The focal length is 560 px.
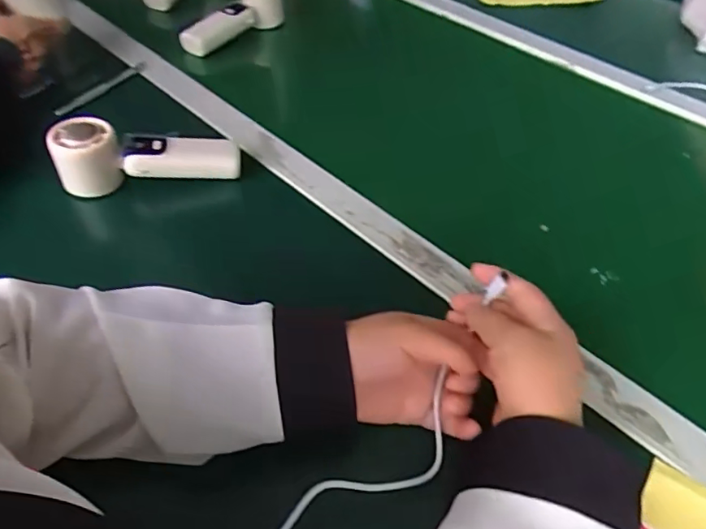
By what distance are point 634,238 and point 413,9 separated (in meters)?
0.781

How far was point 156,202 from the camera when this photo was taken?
1.813 ft

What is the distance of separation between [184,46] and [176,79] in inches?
4.02

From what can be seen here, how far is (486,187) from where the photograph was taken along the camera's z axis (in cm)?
115.9

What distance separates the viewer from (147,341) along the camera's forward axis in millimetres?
342

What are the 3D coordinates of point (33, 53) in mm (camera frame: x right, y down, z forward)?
(-355, -235, 620)

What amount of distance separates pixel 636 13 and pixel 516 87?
0.253 meters

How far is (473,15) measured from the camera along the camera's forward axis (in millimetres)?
867

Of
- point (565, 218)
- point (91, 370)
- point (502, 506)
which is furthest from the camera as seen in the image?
point (565, 218)

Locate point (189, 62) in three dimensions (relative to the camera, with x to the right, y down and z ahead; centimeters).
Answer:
(-22.2, -27.4, 75.7)

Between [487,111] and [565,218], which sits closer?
[487,111]

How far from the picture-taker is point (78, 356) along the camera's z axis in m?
0.335

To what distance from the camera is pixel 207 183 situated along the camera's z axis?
550 millimetres

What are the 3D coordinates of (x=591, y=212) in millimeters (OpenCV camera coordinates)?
(537, -116, 1253)

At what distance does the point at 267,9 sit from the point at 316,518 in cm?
69.4

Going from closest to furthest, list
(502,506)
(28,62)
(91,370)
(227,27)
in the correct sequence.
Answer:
(502,506) → (91,370) → (28,62) → (227,27)

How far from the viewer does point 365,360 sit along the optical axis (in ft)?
1.139

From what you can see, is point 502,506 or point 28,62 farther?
point 28,62

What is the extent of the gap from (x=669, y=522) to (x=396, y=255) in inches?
10.57

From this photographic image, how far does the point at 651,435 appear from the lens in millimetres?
377

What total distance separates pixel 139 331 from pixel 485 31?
725 mm

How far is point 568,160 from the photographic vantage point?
1.094 m
